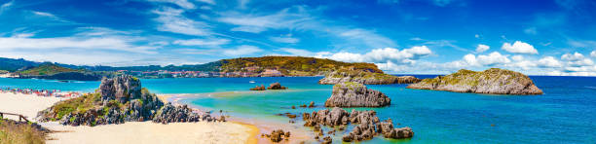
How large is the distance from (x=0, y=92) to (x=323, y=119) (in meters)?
82.8

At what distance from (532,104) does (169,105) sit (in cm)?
6078

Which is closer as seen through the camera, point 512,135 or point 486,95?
point 512,135

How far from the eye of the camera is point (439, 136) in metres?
26.7

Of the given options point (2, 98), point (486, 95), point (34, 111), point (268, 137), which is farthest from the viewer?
point (486, 95)

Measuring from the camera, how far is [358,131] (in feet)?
85.0

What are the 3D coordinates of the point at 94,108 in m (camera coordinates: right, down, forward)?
(-21.38, 3.85, 31.56)

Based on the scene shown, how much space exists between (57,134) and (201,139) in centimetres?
1200

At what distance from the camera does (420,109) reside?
151ft

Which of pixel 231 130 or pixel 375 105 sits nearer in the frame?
pixel 231 130

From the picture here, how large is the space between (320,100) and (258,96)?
1692cm

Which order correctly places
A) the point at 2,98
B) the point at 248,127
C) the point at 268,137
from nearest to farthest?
the point at 268,137 < the point at 248,127 < the point at 2,98

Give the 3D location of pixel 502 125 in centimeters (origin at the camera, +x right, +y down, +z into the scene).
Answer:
(2257, 584, 3300)

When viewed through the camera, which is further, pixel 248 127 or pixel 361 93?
pixel 361 93

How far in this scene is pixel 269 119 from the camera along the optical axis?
37.2 meters

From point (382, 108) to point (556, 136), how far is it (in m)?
22.7

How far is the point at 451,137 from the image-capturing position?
1038 inches

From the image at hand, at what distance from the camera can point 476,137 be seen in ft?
87.2

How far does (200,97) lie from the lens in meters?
70.9

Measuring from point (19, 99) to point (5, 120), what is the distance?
44.5m

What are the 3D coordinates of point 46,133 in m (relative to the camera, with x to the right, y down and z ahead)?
(-20.31, 4.99, 24.19)

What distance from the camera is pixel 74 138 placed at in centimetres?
2438

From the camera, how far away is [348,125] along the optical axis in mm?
31594
